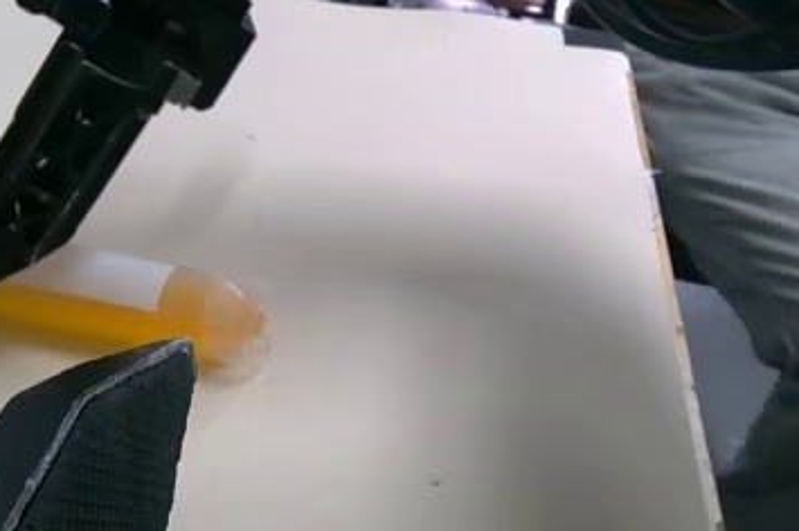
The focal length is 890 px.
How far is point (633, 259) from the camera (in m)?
0.353
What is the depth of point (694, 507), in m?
0.251
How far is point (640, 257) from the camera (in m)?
0.355
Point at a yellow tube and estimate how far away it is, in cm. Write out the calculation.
Position in the image: (118, 302)
Edge pixels: (71, 337), (93, 250)
Size in the image = √((93 - 71)² + (337 - 250)²) = 90 px
Real size ≈ 2.8 cm
Depth = focal length · real size / size in the image = 890 · 2.8 / 90 = 27.7 cm
